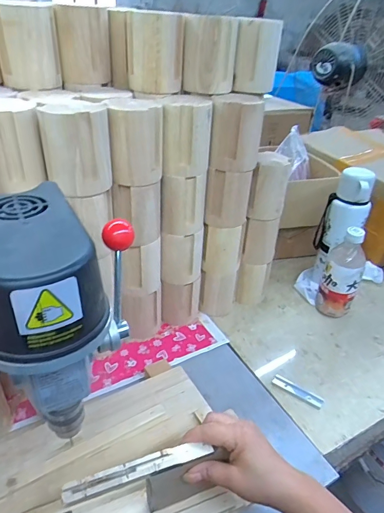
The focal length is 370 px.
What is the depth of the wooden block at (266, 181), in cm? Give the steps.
Opposite edges: (275, 151), (261, 220)
Actual size ≈ 12.1 cm
Size in the image = √((275 − 261)² + (220 − 151)²) = 70 px
Distance = focal length × actual size / size in the image = 370 × 12.1 / 70 = 64.0 cm
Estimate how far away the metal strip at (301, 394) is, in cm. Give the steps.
Opposite edges: (273, 378), (322, 405)
Actual size ≈ 8.9 cm
Size in the image = √((322 − 273)² + (405 − 378)²) = 56 px
Distance = focal length × actual size / size in the image = 370 × 8.9 / 56 = 58.8 cm
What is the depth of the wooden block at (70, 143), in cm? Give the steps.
Opposite edges: (74, 101), (74, 198)
Actual size ≈ 12.0 cm
Size in the image = 198 − 101 = 97 px
Distance = focal length × actual size / size in the image = 370 × 12.0 / 97 = 45.8 cm
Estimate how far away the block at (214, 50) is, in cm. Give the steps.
Opposite edges: (210, 15), (210, 95)
Actual size ≈ 11.8 cm
Size in the image = 95 − 15 = 80 px
Distance = focal length × actual size / size in the image = 370 × 11.8 / 80 = 54.6 cm
